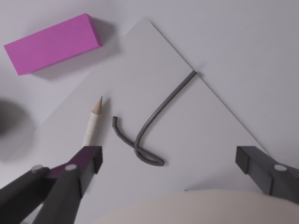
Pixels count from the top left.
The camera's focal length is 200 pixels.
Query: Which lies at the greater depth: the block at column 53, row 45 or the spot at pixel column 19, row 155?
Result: I'd go with the spot at pixel column 19, row 155.
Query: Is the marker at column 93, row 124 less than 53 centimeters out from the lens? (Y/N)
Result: Y
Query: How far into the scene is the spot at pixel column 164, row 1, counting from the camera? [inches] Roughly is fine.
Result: The spot at pixel column 164, row 1 sits about 9 inches away.
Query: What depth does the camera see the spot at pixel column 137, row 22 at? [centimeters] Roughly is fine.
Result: 22 centimeters, roughly.
